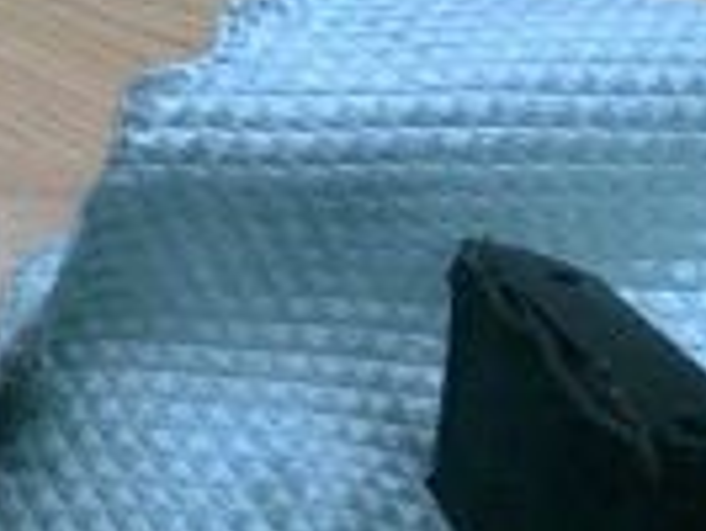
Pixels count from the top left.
Operator: Report the depth value at the pale blue cloth at pixel 698,188. (in mm)
Robot: 103 millimeters
Operator: Report the depth value at the surface at 384,363. (in mm)
Robot: 100 millimeters
Operator: Report the depth value at the surface at 87,220. (in mm)
Robot: 98 millimeters
